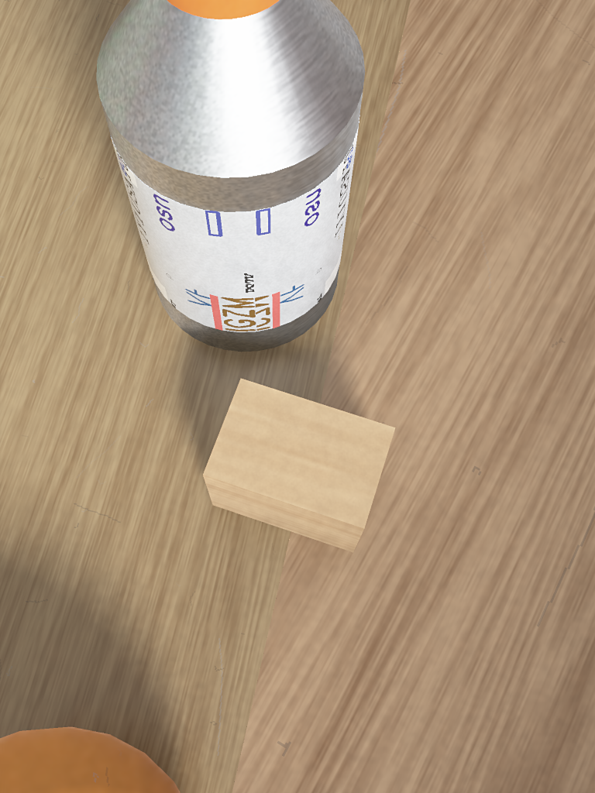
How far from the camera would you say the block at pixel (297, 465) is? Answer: I'd say 0.217 m.
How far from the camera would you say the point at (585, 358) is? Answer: I'd say 0.269 m.
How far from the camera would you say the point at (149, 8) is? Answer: I'd say 0.169 m.
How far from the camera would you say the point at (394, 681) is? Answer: I'd say 0.231 m.
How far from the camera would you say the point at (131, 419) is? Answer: I'd say 0.258 m.
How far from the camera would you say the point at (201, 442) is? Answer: I'd say 0.255 m.
